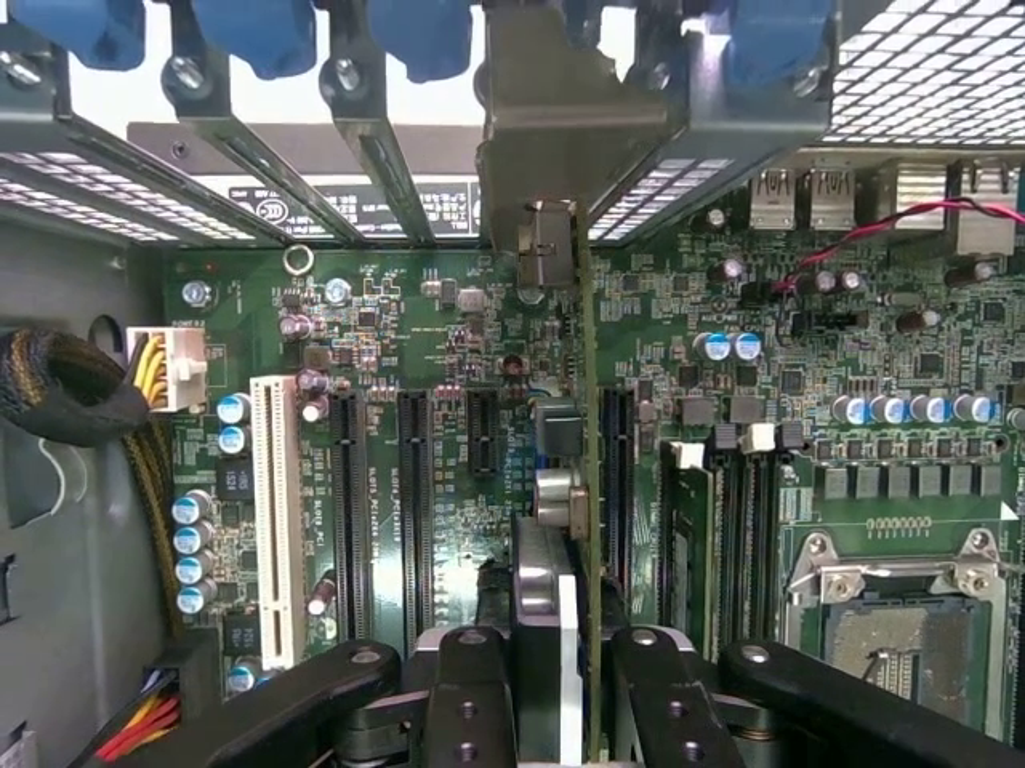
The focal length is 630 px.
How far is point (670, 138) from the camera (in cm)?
9.0
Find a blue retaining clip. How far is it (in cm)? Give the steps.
Position in the image: (265, 31)
Edges: (205, 40), (316, 40)
Apparent size = 316 - 205 = 111 px
True size ≈ 1.2 cm
Distance = focal length · true size / apparent size = 630 · 1.2 / 111 = 6.8 cm
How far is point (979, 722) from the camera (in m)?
0.210
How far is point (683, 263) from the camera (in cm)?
19.5
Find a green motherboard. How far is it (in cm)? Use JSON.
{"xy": [449, 322], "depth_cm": 19.2}
